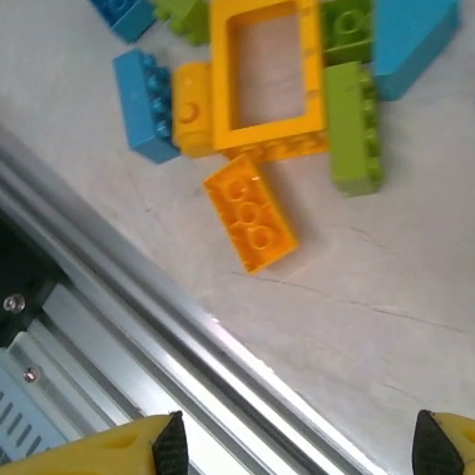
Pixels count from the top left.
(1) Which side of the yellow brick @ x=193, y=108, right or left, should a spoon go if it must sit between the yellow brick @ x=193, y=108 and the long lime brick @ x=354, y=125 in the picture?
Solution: right
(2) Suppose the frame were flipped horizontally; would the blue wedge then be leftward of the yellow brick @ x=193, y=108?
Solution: yes
